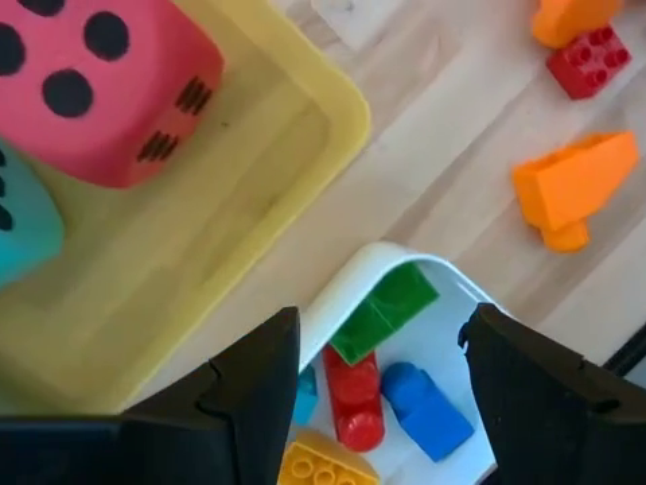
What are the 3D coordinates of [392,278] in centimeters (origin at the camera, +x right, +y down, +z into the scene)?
(3.7, 1.9, 23.3)

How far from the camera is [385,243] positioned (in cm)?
26.7

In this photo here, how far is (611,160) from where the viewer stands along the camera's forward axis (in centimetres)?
23.9

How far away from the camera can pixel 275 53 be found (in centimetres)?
24.3

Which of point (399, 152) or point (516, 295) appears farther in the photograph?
point (516, 295)

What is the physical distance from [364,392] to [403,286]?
0.07 meters

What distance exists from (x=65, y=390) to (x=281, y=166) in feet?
0.63

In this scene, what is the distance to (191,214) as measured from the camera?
0.26 meters

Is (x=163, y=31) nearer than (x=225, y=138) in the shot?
Yes

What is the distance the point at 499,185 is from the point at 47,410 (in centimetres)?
31.1

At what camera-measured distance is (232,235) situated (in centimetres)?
26.2

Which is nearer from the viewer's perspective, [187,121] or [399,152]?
[187,121]

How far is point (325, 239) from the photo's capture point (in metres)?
0.27

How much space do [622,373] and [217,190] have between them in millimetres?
309

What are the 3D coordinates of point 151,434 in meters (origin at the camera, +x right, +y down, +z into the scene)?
(-0.015, 0.017, 0.039)

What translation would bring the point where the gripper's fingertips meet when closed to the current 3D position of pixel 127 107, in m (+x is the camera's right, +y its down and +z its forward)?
(-0.088, -0.071, 0.058)

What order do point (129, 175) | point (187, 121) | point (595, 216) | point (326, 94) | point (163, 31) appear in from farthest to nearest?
point (595, 216) → point (326, 94) → point (187, 121) → point (129, 175) → point (163, 31)

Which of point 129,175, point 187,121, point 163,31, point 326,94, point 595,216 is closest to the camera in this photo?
point 163,31

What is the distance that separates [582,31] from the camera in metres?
0.23

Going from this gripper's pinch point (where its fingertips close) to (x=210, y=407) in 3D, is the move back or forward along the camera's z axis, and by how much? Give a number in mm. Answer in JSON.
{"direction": "back", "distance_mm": 48}

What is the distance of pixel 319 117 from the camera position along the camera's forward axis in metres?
0.25

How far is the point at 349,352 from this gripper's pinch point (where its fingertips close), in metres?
0.14

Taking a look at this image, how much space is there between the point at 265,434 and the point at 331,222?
19.8 centimetres

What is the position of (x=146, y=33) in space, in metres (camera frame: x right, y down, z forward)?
(-0.065, -0.077, 0.162)

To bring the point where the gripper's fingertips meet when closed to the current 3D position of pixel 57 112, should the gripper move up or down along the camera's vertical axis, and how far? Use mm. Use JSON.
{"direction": "up", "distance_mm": 68}

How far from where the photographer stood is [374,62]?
249mm

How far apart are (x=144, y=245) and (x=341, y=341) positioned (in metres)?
0.13
